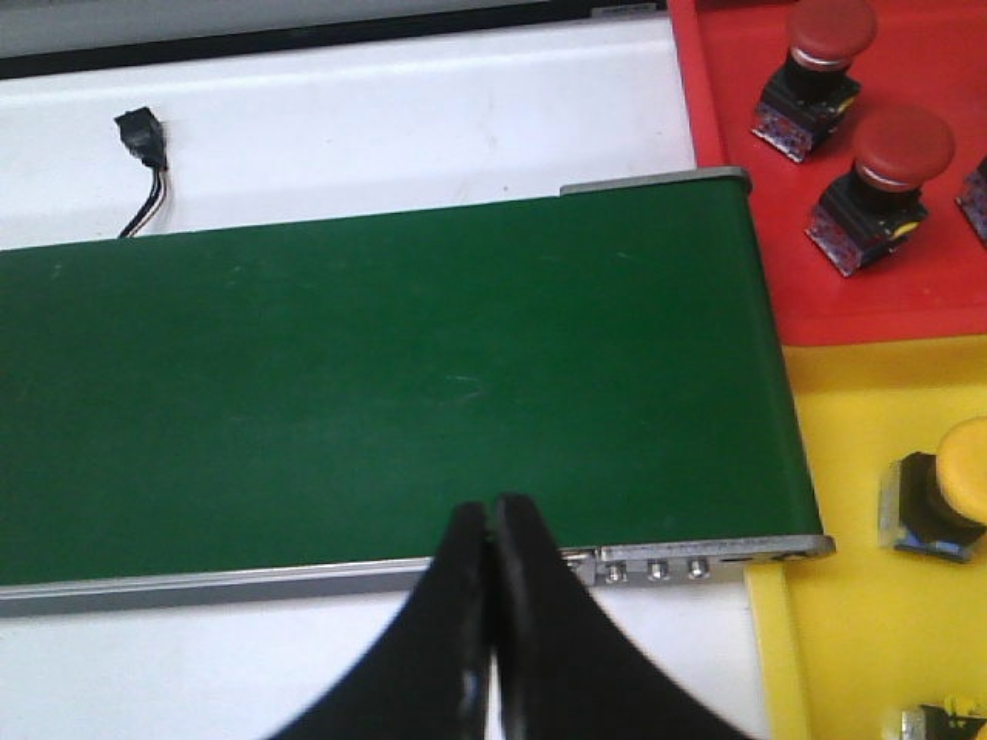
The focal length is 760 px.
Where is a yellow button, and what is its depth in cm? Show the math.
Location: (964, 470)
Edge pixels: (961, 423), (961, 514)
Size in pixels = 514 - 423 = 91 px
Actual size ≈ 3.1 cm
Depth = focal length * actual size / size in pixels = 760 * 3.1 / 91 = 25.9 cm
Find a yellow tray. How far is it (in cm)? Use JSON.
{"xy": [879, 526], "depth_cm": 31.8}
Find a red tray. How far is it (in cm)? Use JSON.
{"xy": [825, 296], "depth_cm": 36.7}
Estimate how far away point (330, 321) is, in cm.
31.4
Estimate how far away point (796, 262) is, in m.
0.377
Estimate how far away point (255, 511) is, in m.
0.284
